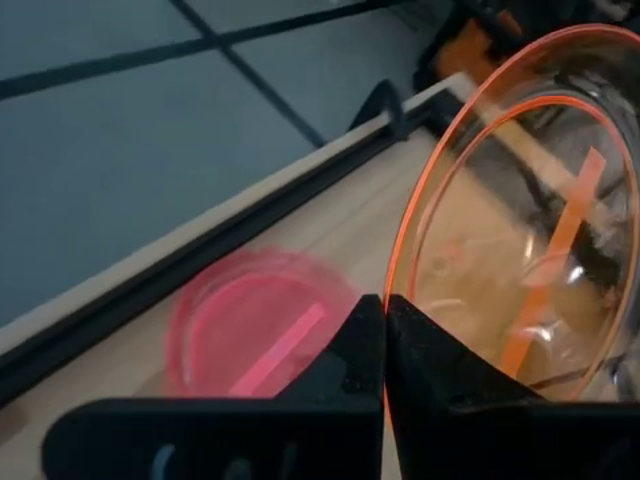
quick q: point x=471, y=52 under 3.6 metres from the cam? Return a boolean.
true
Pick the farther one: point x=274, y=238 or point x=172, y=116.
point x=172, y=116
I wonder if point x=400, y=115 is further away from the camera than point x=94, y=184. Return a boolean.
false
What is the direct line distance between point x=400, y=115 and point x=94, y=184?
1.10 metres
